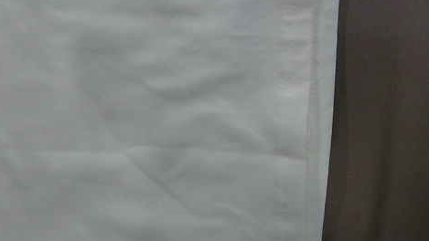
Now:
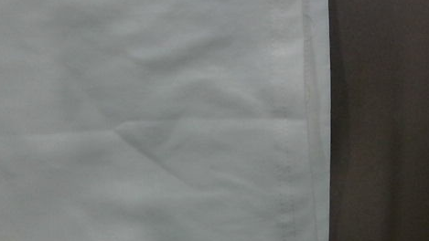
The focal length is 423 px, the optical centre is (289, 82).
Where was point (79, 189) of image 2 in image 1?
[86, 206]
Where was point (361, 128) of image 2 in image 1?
[358, 171]
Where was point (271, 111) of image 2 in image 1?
[273, 148]
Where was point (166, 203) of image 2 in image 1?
[167, 227]
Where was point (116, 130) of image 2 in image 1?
[126, 153]
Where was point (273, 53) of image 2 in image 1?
[280, 93]
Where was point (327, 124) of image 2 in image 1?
[326, 165]
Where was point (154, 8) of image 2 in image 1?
[172, 41]
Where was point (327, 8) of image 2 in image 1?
[335, 55]
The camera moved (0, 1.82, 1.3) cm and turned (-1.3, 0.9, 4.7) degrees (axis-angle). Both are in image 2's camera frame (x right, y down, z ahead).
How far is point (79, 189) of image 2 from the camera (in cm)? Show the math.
Match in image 1: (86, 206)
Lens distortion: small
Corrected for the turn = (86, 206) rotated by (1.3, -0.9, -4.7) degrees = (90, 213)
Disparity in y = 213 - 189 = 24 px
Pixels from centre = 213 - 82 = 131 px
Depth = (focal length * move down - pixels from centre * move ahead) / disparity = (423 * 1.82 - 131 * 1.3) / 24 = (769.86 - 170.3) / 24 = 599.56 / 24 = 25.0 cm
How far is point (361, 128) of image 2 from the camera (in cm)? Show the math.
Match in image 1: (358, 171)
Lens distortion: small
Corrected for the turn = (358, 171) rotated by (1.3, -0.9, -4.7) degrees = (358, 155)
Disparity in y = 155 - 128 = 27 px
Pixels from centre = 155 - 82 = 73 px
Depth = (focal length * move down - pixels from centre * move ahead) / disparity = (423 * 1.82 - 73 * 1.3) / 27 = (769.86 - 94.9) / 27 = 674.96 / 27 = 25.0 cm
